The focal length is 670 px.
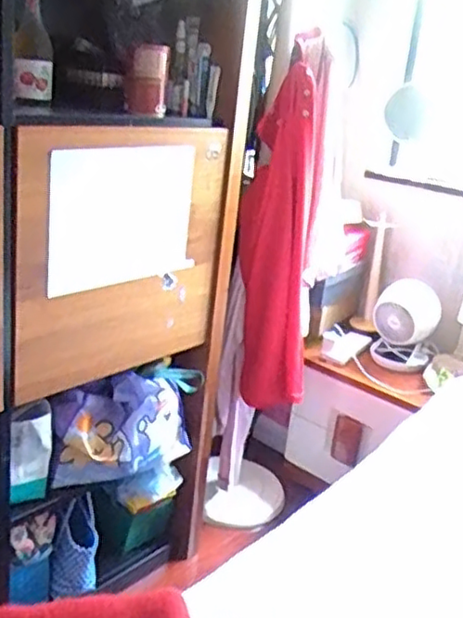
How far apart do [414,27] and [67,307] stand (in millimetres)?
1952

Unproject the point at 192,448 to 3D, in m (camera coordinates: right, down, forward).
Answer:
(-0.119, 0.423, 2.034)

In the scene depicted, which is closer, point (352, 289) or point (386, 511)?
point (386, 511)

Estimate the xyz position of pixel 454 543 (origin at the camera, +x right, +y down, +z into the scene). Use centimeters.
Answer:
(49.6, 52.3, 151.6)

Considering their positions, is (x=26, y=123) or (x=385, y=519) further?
(x=385, y=519)

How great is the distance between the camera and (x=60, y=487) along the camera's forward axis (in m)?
1.723

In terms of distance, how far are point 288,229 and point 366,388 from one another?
72.8 centimetres

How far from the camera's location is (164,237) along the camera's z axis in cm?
166.3

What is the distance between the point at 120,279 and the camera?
1.582 m

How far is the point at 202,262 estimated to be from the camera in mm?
1793

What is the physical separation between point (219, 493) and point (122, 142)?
145.8cm

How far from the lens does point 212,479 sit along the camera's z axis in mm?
2485

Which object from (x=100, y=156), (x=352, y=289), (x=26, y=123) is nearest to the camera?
(x=26, y=123)

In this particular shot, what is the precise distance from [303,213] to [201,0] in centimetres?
67.0

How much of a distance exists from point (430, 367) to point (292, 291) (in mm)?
699

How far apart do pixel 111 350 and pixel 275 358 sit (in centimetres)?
67.6

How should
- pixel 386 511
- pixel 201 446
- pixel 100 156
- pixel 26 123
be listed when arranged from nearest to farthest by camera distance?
pixel 26 123
pixel 100 156
pixel 386 511
pixel 201 446

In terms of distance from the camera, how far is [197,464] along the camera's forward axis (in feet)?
6.814

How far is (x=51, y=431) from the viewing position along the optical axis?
5.414 feet

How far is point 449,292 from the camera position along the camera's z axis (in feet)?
8.739

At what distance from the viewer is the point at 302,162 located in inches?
76.24

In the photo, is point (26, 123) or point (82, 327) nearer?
point (26, 123)

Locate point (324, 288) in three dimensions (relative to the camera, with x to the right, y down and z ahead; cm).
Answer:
(34.6, -7.8, 250.9)
